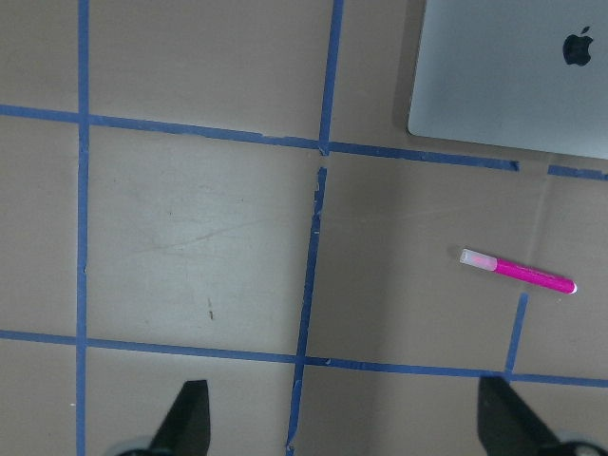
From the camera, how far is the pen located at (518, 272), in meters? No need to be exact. 0.48
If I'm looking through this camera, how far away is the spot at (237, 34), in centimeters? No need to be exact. 43
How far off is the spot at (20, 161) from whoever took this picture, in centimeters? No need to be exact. 44
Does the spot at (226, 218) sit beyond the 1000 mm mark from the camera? no
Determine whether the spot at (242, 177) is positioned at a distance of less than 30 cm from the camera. no
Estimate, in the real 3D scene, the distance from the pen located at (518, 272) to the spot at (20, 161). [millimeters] 532
